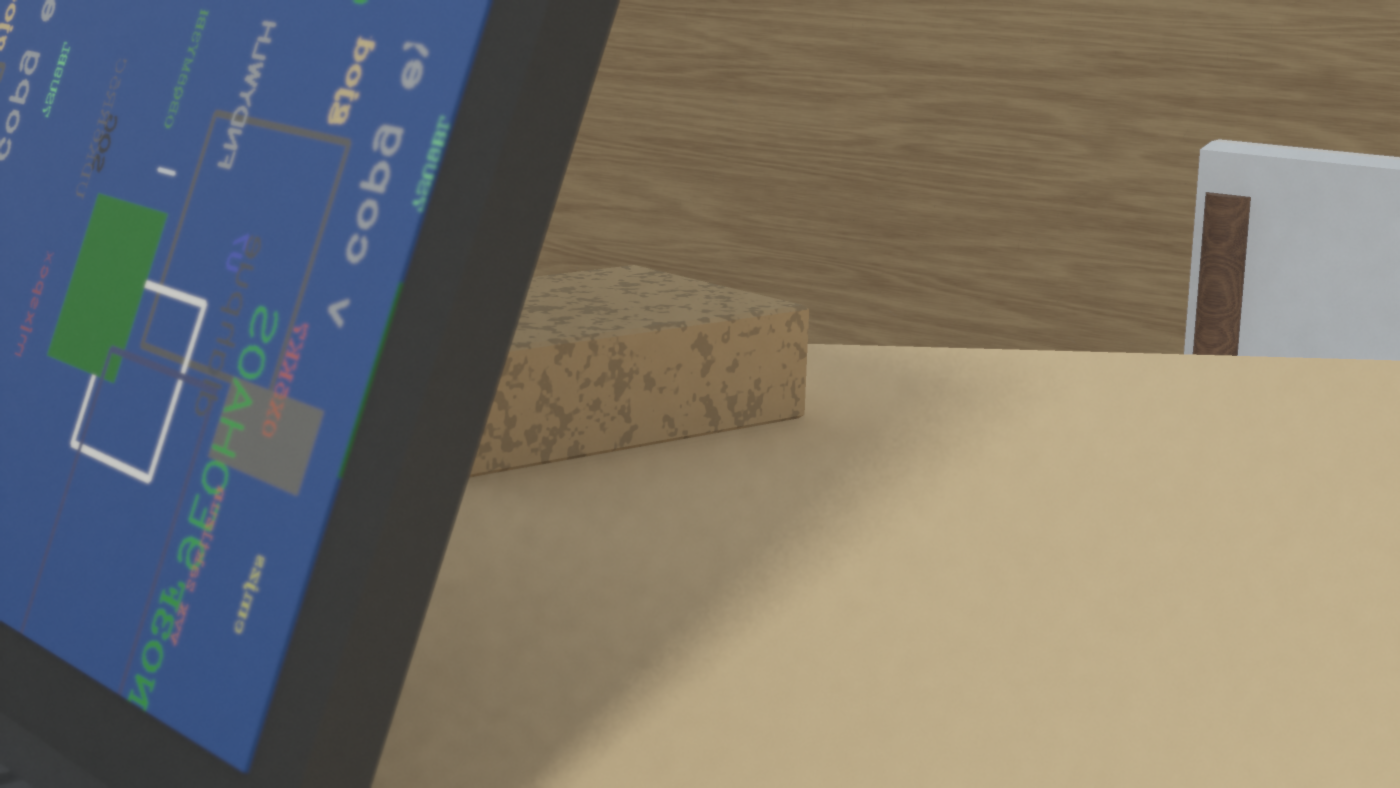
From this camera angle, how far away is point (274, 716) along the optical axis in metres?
0.238

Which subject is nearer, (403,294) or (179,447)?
(403,294)

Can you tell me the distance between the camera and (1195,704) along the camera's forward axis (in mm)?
328

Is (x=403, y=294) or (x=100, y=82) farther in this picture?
(x=100, y=82)

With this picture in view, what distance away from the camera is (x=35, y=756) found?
0.264m

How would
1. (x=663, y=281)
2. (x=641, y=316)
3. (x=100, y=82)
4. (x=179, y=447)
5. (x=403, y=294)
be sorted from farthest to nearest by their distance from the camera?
1. (x=663, y=281)
2. (x=641, y=316)
3. (x=100, y=82)
4. (x=179, y=447)
5. (x=403, y=294)

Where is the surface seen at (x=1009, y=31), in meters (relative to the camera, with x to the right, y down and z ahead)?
(0.338, -0.396, 2.688)

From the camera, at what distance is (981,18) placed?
2.703 m

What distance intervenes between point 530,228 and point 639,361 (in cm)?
21.2

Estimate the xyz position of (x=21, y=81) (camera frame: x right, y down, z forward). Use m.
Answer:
(-0.085, -0.039, 0.309)

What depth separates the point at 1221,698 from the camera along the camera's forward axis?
0.330m

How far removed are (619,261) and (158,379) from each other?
2.757 m

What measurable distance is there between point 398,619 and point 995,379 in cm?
30.0

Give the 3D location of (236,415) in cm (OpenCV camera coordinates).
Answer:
(-4.8, 0.2, 25.5)

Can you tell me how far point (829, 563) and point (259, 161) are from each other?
14.9 centimetres

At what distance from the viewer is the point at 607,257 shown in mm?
3028

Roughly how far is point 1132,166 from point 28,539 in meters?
2.433

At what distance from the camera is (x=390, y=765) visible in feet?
0.975

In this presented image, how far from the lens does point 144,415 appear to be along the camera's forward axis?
0.880ft

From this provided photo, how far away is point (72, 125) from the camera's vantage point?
29.6 cm

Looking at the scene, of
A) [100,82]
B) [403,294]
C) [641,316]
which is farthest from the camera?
[641,316]
